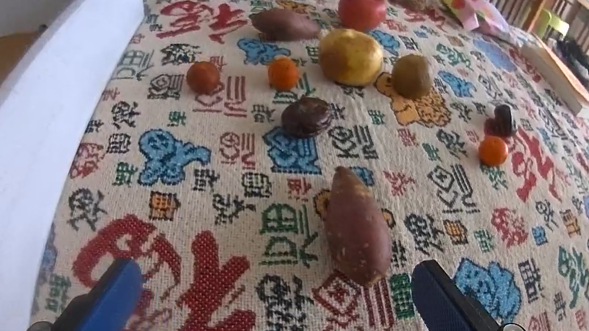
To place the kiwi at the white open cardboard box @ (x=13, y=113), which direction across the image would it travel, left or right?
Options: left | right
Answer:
left
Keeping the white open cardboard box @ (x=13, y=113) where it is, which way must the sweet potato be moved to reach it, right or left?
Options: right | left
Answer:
left
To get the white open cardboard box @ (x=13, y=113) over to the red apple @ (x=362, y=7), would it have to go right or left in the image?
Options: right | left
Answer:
right
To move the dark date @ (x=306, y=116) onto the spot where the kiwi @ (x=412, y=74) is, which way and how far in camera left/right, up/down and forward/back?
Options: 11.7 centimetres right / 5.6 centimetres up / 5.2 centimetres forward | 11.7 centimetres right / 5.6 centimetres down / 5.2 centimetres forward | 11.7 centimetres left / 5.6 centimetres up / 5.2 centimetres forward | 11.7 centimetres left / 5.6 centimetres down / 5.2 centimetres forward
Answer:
11.7 centimetres right / 5.6 centimetres up / 5.2 centimetres forward
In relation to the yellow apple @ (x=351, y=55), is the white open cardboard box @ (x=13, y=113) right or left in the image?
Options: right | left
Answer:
left
